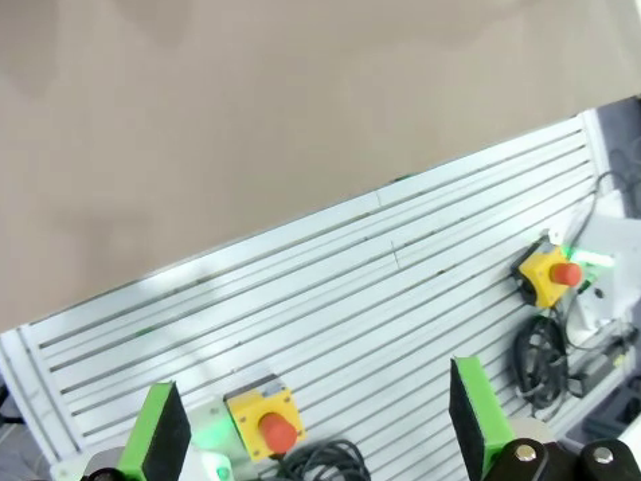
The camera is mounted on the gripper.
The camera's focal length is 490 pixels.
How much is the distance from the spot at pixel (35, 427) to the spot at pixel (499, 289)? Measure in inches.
27.6 inches
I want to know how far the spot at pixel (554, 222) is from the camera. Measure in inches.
31.3 inches
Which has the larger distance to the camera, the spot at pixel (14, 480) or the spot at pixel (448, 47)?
the spot at pixel (14, 480)
